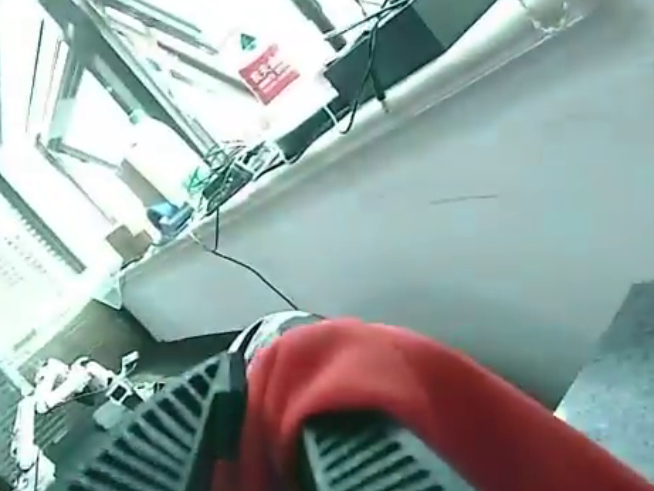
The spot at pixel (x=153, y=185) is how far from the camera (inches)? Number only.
61.1
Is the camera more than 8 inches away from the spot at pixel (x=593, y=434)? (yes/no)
yes
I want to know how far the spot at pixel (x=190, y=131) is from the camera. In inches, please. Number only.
57.3
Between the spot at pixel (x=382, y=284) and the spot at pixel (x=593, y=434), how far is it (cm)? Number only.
44.2
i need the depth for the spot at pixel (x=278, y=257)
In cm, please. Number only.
106.7
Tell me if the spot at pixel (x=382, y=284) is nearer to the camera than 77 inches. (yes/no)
yes
